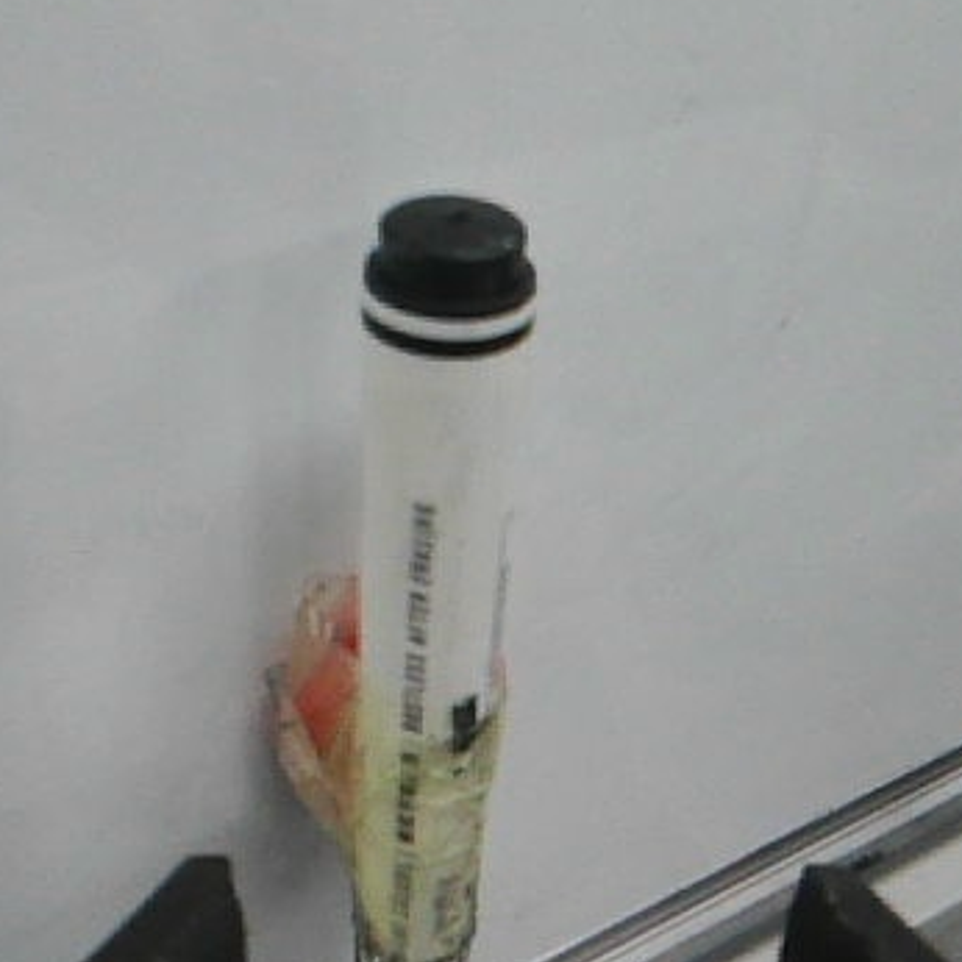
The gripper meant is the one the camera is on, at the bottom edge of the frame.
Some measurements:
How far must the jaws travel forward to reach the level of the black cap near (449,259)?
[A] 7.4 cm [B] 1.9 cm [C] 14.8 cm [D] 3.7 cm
[B] 1.9 cm

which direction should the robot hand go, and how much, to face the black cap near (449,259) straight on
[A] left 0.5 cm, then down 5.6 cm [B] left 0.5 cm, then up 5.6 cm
[B] left 0.5 cm, then up 5.6 cm

